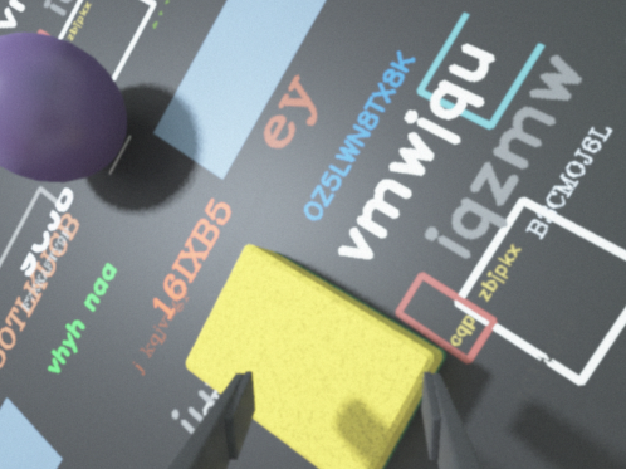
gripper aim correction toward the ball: left by 4.9 inches / up by 3.3 inches
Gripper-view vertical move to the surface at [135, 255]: up
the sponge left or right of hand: left
